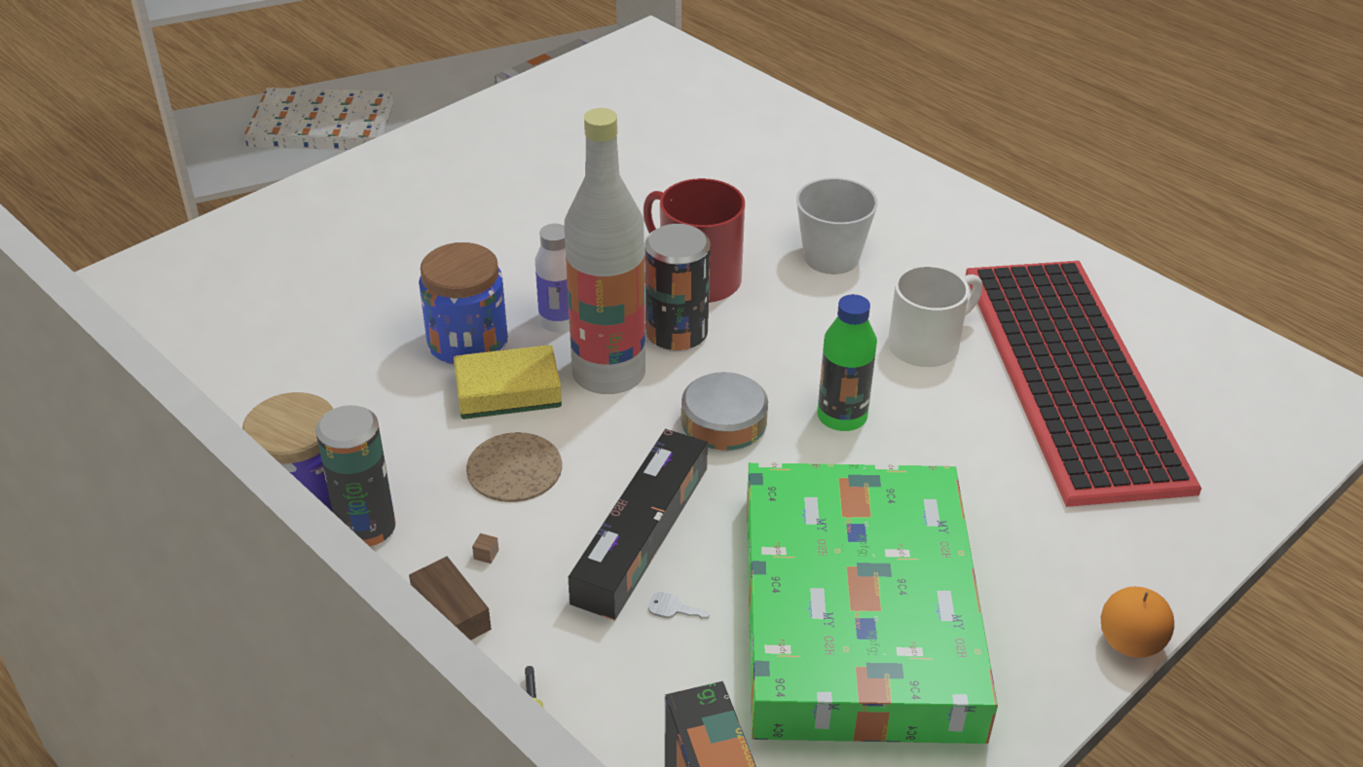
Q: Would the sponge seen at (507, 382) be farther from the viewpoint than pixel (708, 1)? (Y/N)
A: N
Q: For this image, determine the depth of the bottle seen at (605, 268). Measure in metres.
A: 1.39 m
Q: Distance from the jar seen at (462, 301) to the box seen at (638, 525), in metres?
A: 0.32 m
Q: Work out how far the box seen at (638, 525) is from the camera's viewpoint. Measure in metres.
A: 1.31 m
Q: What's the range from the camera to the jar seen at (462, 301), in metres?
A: 1.47 m
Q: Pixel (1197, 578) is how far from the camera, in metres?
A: 1.32 m
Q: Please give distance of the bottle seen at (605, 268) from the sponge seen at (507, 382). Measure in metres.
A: 0.16 m
